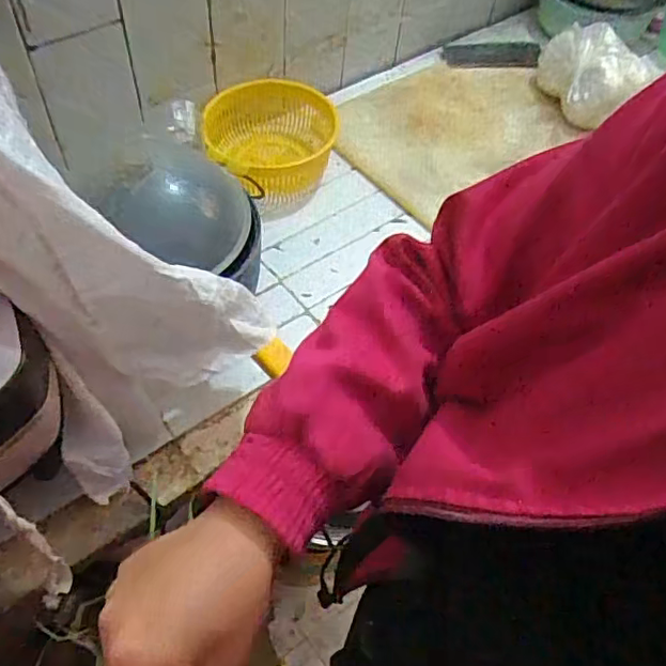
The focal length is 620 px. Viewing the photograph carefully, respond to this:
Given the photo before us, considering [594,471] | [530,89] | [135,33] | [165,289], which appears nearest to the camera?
[594,471]

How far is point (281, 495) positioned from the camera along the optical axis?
1.002 feet

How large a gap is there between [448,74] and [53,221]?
907 mm

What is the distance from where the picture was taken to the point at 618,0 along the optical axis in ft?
3.847

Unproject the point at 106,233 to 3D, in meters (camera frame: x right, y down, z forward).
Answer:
(-0.163, -0.070, 0.441)

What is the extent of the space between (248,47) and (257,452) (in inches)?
30.88

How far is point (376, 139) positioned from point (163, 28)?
0.355m

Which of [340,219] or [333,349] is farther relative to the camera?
[340,219]

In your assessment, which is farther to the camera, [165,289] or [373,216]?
[373,216]

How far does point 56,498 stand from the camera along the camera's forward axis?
0.623 metres

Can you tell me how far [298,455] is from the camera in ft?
1.030

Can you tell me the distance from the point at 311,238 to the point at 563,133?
1.538 feet

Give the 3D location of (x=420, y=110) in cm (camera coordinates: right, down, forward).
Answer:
(14.3, -36.7, 107.5)

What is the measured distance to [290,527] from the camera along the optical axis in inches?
11.91

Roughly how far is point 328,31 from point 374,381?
2.791 feet

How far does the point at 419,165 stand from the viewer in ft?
3.258

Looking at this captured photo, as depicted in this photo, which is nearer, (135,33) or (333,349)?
(333,349)

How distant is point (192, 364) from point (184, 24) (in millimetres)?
489

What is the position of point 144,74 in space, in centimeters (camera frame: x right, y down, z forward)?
(-25.6, -34.8, 85.3)

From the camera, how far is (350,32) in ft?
3.480

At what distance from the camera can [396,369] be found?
34.6 centimetres

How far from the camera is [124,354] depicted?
0.553 meters

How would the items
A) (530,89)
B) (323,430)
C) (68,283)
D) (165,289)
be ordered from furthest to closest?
(530,89) > (165,289) > (68,283) > (323,430)
